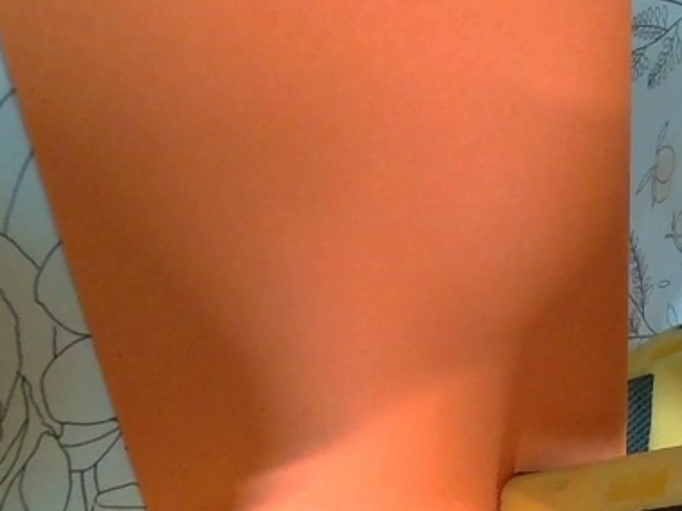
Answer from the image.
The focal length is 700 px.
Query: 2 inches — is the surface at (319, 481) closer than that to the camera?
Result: No
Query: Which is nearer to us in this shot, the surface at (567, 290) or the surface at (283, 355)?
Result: The surface at (283, 355)
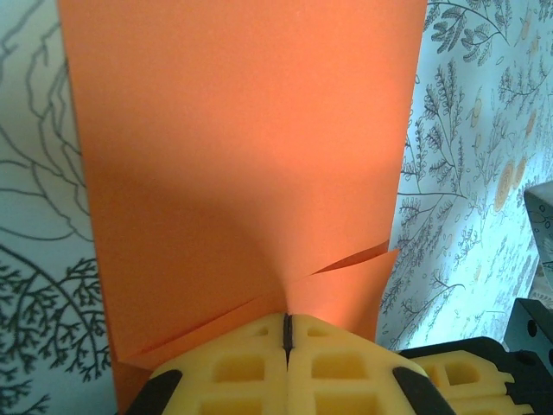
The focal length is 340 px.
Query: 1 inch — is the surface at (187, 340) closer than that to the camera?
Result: No
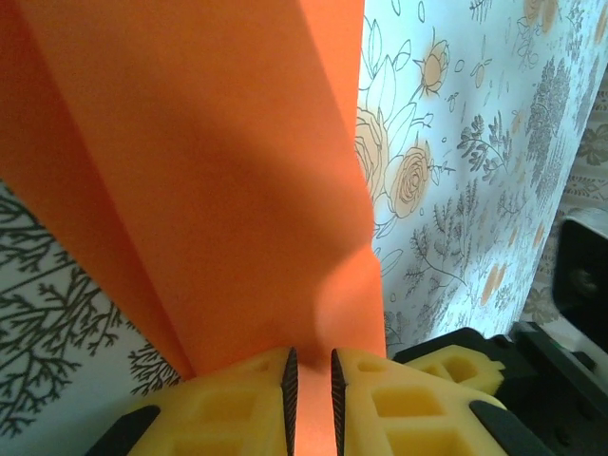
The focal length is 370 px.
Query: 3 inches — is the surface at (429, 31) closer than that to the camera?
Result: No
